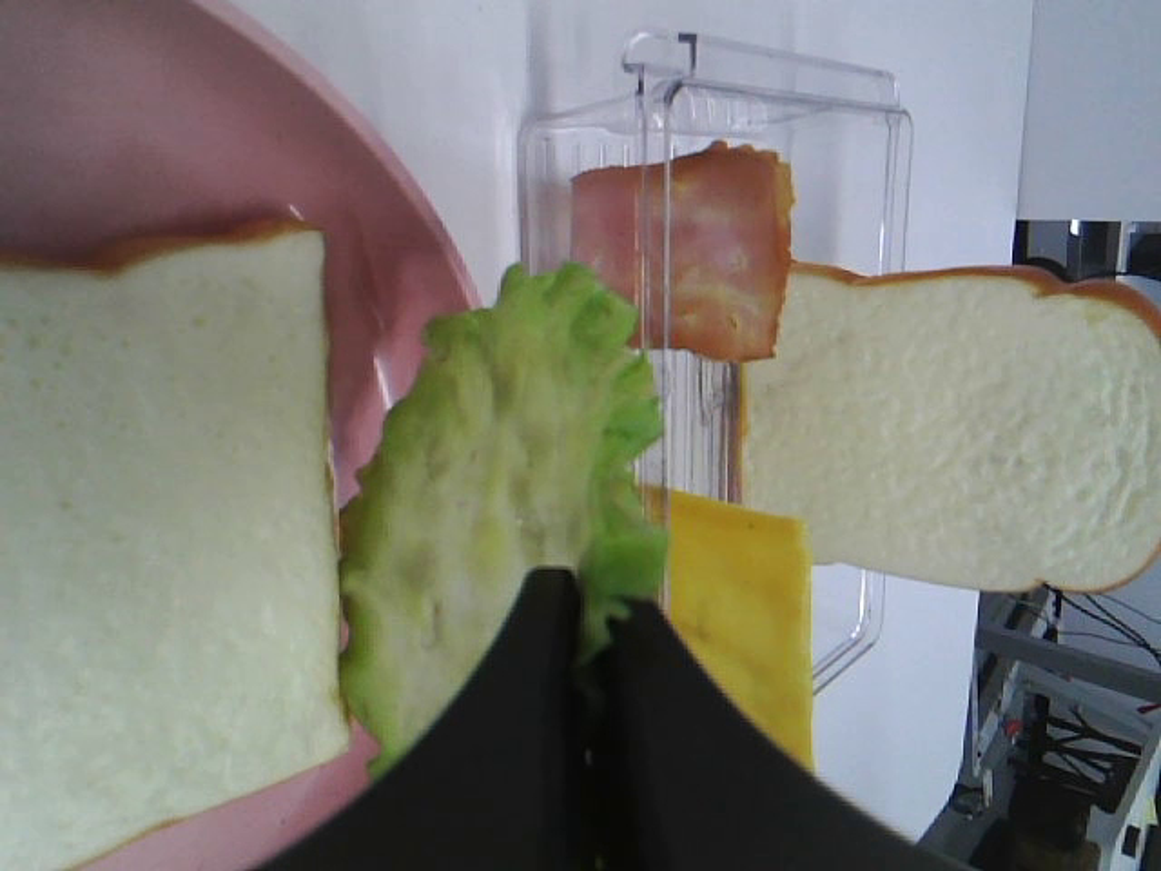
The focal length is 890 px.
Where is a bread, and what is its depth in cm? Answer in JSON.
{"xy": [956, 425], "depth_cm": 28.0}
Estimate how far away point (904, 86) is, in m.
0.397
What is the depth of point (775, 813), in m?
0.066
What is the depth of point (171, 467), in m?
0.146
